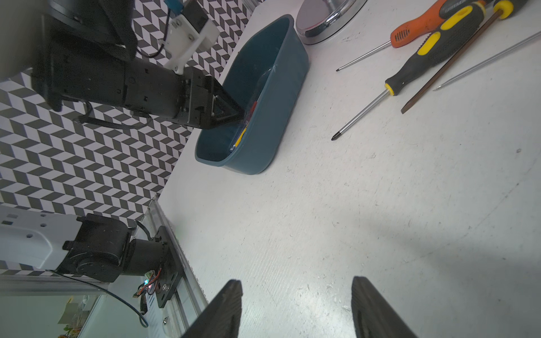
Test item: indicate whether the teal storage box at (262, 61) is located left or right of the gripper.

Pretty sure it's left.

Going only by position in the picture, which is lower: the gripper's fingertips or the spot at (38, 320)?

In the picture, the spot at (38, 320) appears lower than the gripper's fingertips.

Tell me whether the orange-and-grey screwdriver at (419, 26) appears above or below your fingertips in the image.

In the image, the orange-and-grey screwdriver at (419, 26) is above the fingertips.

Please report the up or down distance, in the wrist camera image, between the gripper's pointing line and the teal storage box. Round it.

11cm up.

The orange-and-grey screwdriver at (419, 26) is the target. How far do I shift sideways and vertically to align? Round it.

About 13cm to the right and 13cm up.

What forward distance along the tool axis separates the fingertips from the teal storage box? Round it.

The teal storage box: 36cm.

